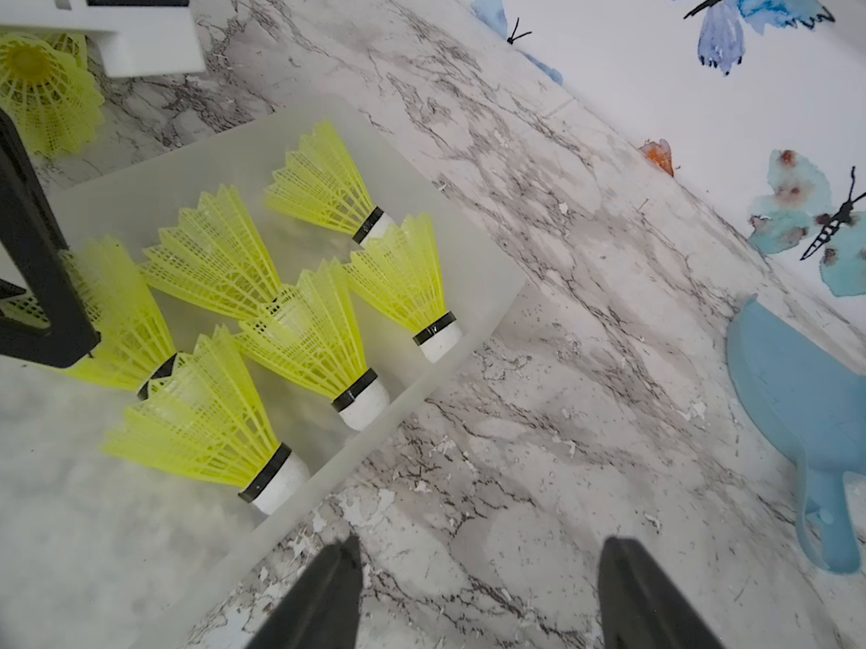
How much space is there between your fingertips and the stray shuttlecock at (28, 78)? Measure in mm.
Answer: 341 millimetres, roughly.
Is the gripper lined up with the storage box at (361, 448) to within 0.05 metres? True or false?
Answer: False
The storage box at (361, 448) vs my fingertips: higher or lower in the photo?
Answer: In the photo, the storage box at (361, 448) appears higher than the fingertips.
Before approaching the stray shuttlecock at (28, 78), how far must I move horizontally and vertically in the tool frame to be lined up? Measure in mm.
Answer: Go 246 millimetres left and 66 millimetres up.
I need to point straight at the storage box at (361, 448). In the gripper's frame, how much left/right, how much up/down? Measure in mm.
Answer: Move 53 millimetres left and 82 millimetres down.
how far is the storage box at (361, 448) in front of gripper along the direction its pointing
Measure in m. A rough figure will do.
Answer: 0.12 metres more.
